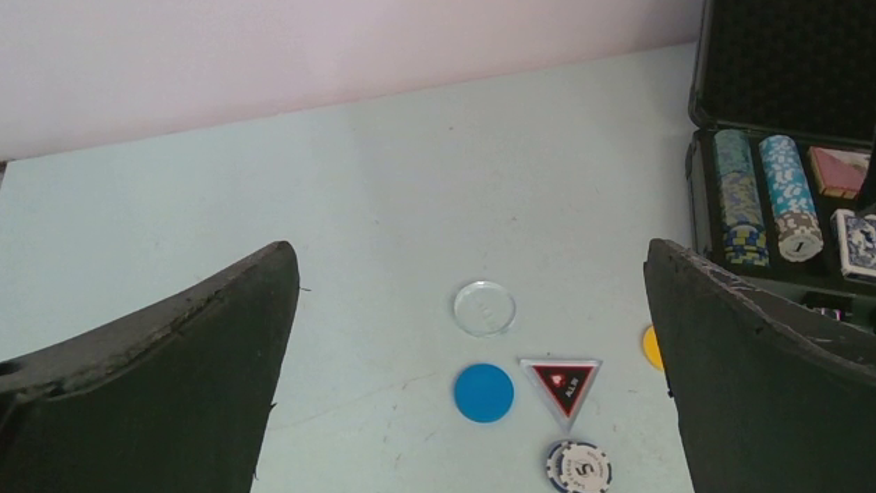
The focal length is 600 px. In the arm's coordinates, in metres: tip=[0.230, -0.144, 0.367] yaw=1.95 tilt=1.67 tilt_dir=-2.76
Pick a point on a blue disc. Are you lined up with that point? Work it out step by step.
Blue disc: at (483, 389)
Where the gripper would land if it went straight down: below the image
Error right in the image ≈ 0.018 m
Error up in the image ≈ 0.140 m
Image right, in the arm's axes = (cos(yaw), sin(yaw)) = (cos(1.95), sin(1.95)) = (-0.370, 0.929)
Image up, in the arm's axes = (-sin(yaw), cos(yaw)) = (-0.929, -0.370)
Move = error right · image right + error up · image up = 0.018 · (-0.370, 0.929) + 0.140 · (-0.929, -0.370) = (-0.137, -0.035) m
Goal = tip + move = (0.230, -0.144) + (-0.137, -0.035) = (0.093, -0.179) m
Length of the move = √((-0.137)² + (-0.035)²) = 0.141 m
Lined up (within 0.02 m)? 0.141 ≥ 0.02, so no
